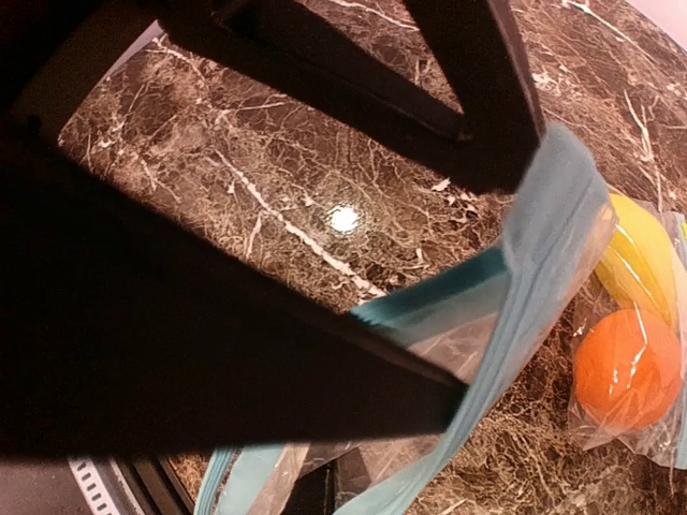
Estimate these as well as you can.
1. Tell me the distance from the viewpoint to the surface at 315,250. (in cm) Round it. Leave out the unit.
27
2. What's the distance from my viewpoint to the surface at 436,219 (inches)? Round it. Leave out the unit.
10
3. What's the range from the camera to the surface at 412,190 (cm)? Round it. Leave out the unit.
27
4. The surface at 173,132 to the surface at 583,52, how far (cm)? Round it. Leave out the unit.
43
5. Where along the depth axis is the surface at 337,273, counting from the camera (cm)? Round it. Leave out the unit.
26
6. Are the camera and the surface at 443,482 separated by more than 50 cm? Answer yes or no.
no
